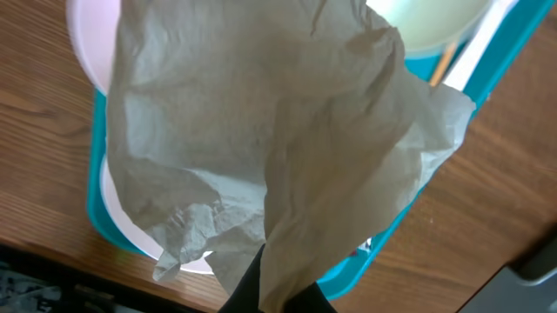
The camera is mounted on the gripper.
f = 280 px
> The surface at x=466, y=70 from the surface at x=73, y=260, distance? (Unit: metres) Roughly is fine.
About 0.47 metres
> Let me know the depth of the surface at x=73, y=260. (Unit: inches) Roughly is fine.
About 14 inches
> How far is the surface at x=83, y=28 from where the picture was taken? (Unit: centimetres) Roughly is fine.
About 19 centimetres
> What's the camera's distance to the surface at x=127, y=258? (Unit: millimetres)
About 343 millimetres
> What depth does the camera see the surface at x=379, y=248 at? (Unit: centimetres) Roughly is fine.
About 30 centimetres
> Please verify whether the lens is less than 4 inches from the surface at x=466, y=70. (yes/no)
No
